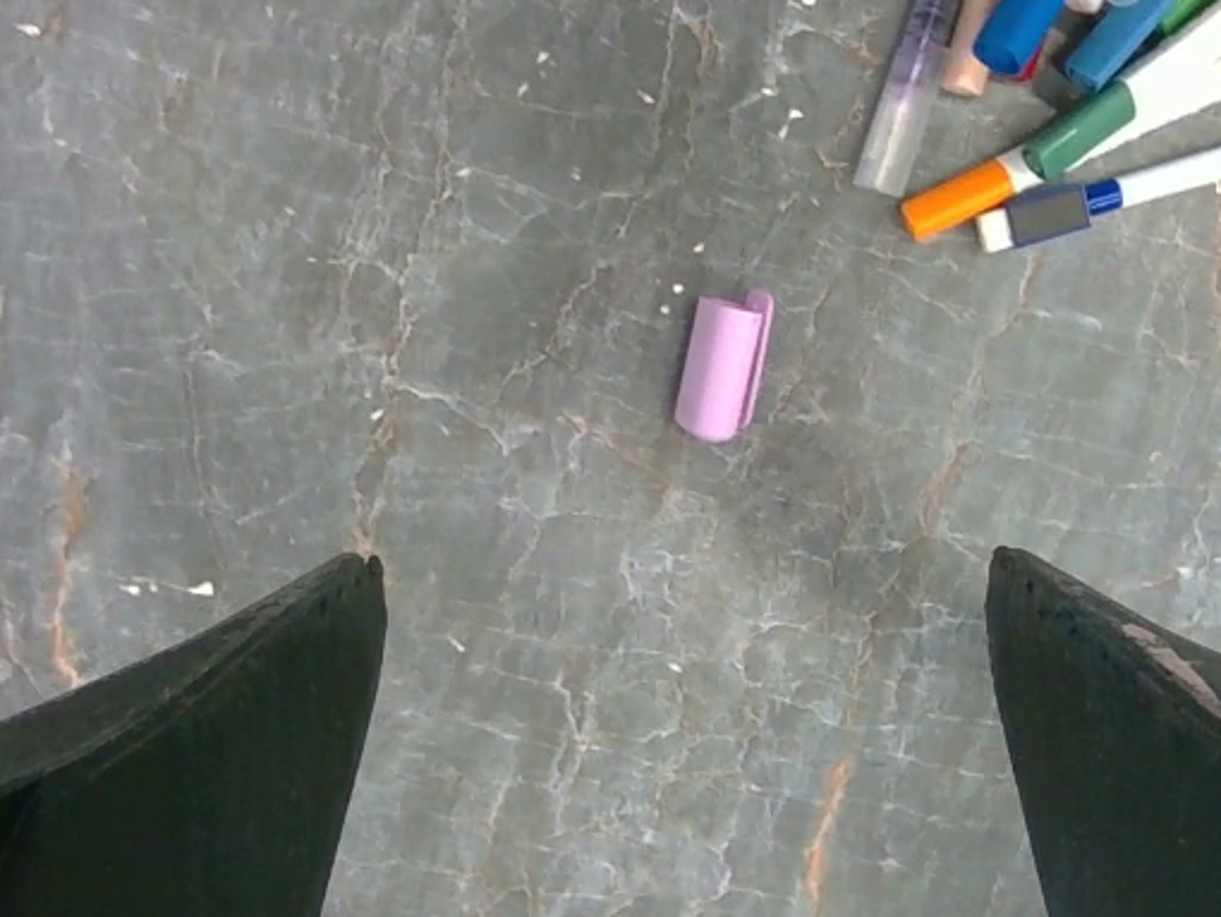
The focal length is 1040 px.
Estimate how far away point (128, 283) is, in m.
0.319
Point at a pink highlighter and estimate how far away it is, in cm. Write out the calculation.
Location: (731, 324)
Edge pixels: (707, 441), (736, 305)
Size in pixels = sqrt((736 - 707)^2 + (441 - 305)^2) = 139 px
True size: about 4.0 cm
Distance = focal length * true size / size in pixels = 1040 * 4.0 / 139 = 29.9 cm
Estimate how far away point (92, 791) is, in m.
0.076
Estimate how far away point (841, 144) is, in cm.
30.1
